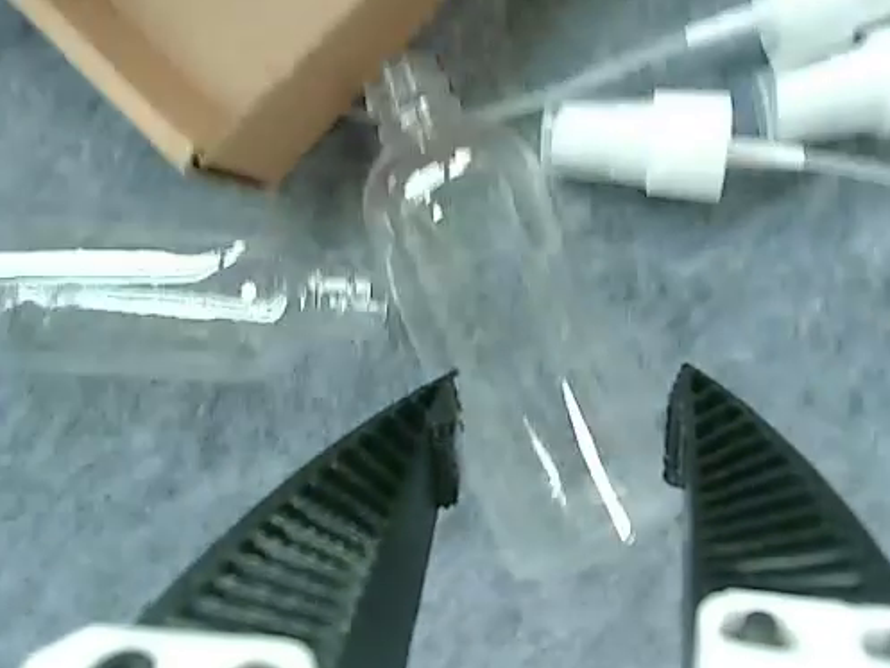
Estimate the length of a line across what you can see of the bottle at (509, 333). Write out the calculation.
Real size ≈ 13.0 cm
Edge pixels: (380, 81), (621, 553)
Size in the image = √((621 - 380)² + (553 - 81)²) = 530 px
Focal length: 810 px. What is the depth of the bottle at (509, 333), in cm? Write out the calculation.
Depth = focal length × real size / size in the image = 810 × 13.0 / 530 = 19.9 cm
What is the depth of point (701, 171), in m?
0.179
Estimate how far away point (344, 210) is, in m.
0.204
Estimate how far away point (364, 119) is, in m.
0.203
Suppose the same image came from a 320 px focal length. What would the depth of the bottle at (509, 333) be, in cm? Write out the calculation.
Depth = focal length × real size / size in the image = 320 × 13.0 / 530 = 7.8 cm
